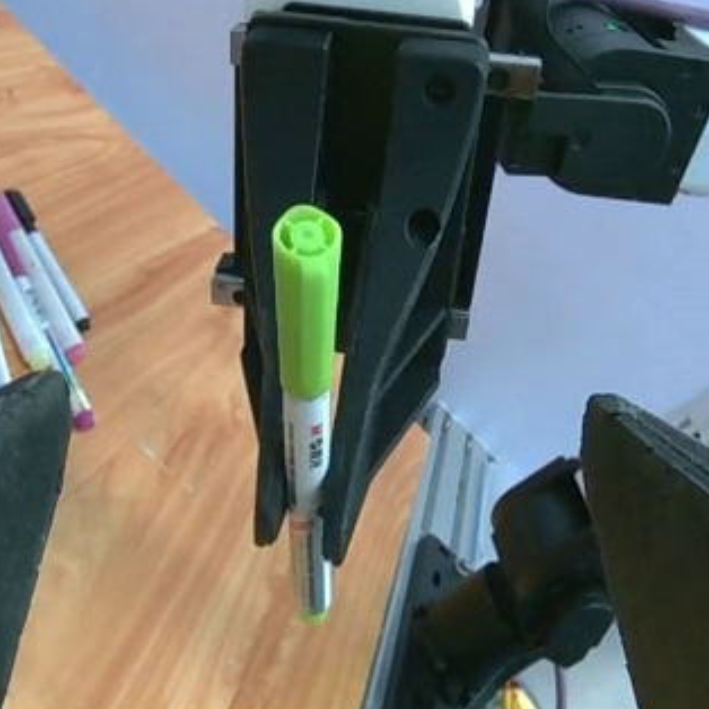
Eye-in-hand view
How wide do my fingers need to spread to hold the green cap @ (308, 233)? Maybe 0.4 in.
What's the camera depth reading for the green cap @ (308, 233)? 6.2 in.
